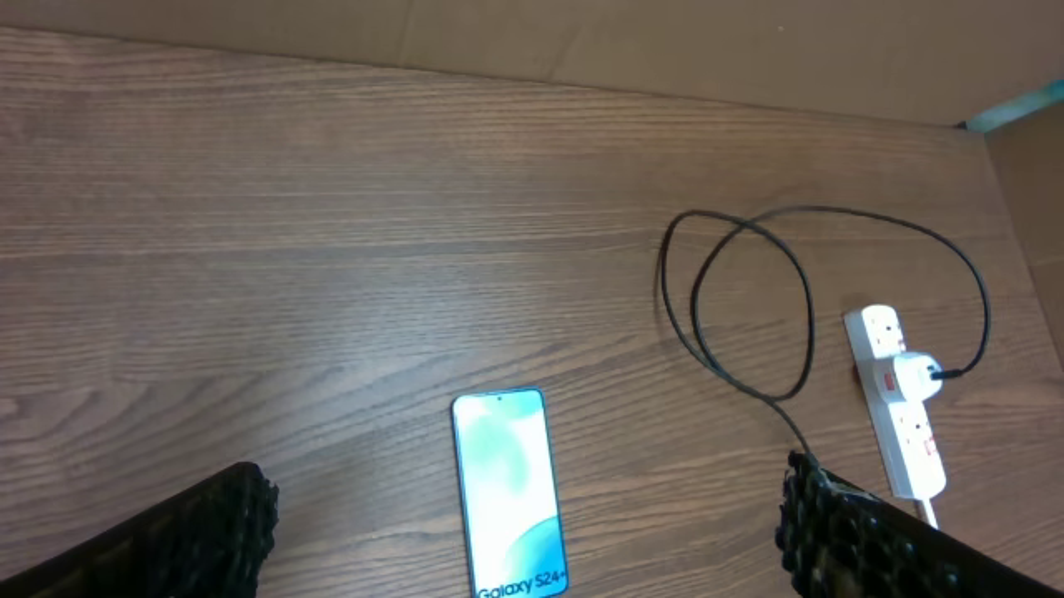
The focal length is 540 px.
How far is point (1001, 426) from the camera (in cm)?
67.9
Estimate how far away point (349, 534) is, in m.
0.375
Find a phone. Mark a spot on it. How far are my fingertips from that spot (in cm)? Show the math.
Where the fingertips would meet: at (528, 491), depth ≈ 9.5 cm
Phone: at (516, 542), depth ≈ 40.9 cm
Ahead = object depth - fingertip depth = 40.9 - 9.5 = 31.4 cm
Right of the fingertips ≈ -1.2 cm
Down from the fingertips ≈ 15.1 cm
Total distance = sqrt(ahead^2 + right^2 + down^2) = sqrt(31.4^2 + (-1.2)^2 + 15.1^2) = 34.9 cm
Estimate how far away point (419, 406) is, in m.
0.414
